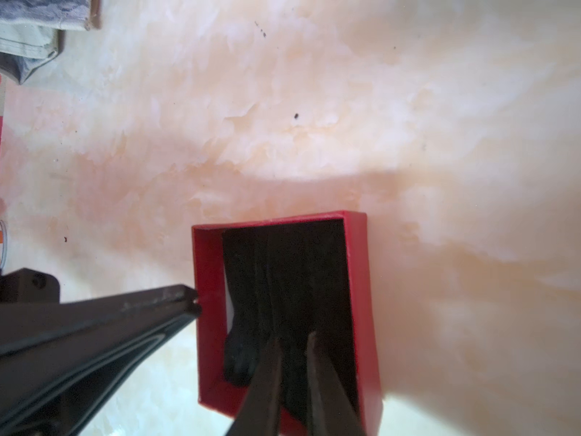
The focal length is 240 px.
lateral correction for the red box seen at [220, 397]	Left
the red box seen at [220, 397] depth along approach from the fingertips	0.3in
